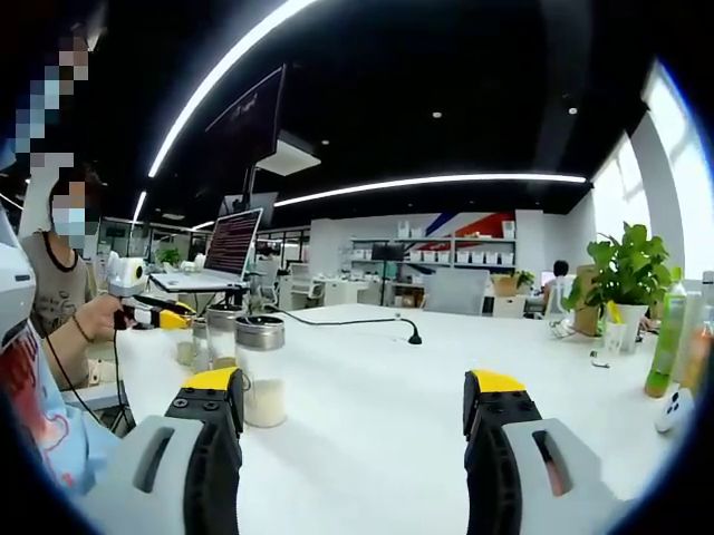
**How much distance separates the camera from the spot at pixel (300, 139)?
Options: 19 feet | 9 feet**
9 feet

**How far away from the viewer does the spot at pixel (328, 177) sit?
Options: 20 feet | 9 feet | 14 feet | 6 feet**
14 feet

**Between the spot at pixel (324, 225) and the spot at pixel (356, 463), how far is it?
Options: 11 feet | 20 feet**
20 feet

